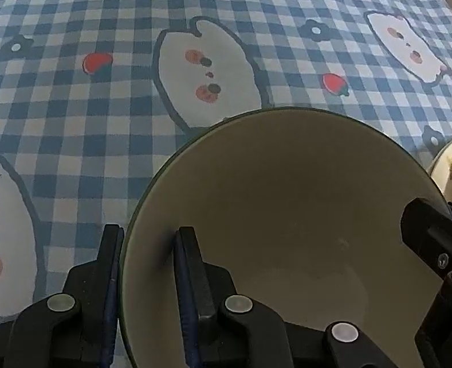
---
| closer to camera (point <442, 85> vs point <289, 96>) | point <289, 96> |
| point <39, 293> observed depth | 16 cm |
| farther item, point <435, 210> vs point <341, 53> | point <341, 53> |
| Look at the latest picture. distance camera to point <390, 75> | 28 cm |
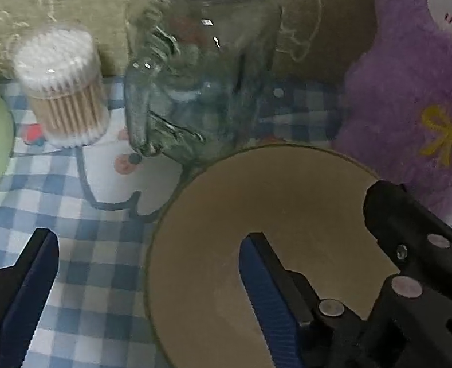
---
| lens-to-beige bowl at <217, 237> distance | 16 cm |
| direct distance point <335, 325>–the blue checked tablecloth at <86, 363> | 14 cm |
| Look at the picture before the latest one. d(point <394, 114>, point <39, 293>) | 28 cm |
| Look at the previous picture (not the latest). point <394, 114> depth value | 26 cm |
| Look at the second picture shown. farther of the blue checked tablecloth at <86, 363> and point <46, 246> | the blue checked tablecloth at <86, 363> |
